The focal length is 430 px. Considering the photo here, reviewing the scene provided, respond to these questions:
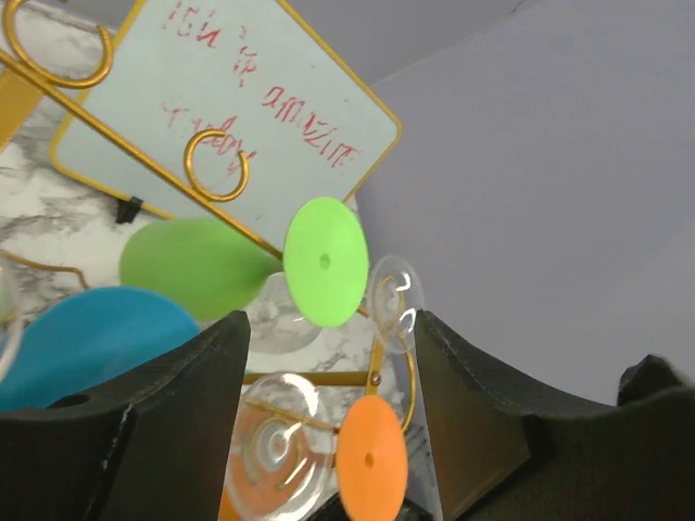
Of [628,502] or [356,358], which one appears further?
[356,358]

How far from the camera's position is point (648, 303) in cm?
66.9

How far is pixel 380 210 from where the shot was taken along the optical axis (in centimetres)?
94.3

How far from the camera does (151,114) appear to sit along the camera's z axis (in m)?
0.445

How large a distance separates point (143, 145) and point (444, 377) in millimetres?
462

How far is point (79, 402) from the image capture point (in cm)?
7.3

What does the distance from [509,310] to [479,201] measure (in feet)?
0.709

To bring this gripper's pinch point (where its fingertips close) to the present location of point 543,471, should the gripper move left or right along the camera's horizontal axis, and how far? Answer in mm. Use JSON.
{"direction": "right", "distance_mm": 32}

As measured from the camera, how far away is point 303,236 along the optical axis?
231 mm

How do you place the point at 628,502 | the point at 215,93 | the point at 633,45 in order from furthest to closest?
the point at 633,45 → the point at 215,93 → the point at 628,502

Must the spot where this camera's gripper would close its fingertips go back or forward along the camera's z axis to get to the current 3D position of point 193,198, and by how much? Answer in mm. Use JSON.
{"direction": "forward", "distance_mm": 45}

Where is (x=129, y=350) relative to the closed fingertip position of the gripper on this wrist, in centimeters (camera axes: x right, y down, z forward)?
(-7.3, 1.1, 0.3)

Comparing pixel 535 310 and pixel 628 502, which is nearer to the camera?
pixel 628 502

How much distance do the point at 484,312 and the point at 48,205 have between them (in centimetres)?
71.5

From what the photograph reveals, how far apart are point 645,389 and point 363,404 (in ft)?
0.814

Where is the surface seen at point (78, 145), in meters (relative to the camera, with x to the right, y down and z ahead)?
(-0.279, -0.123, 0.431)

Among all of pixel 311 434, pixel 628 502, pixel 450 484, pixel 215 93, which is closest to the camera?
pixel 628 502

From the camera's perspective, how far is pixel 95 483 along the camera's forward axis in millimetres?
61

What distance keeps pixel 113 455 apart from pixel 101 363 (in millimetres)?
95

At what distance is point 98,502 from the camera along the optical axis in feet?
0.210

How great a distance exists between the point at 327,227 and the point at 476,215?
24.94 inches

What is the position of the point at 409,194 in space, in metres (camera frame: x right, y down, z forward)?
(0.124, -0.150, 0.898)

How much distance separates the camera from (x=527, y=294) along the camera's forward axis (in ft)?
2.558

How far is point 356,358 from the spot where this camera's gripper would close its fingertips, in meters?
0.690

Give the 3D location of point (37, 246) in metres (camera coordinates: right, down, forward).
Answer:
(-0.318, -0.019, 0.427)

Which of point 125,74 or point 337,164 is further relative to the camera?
point 337,164

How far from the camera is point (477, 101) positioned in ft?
2.607
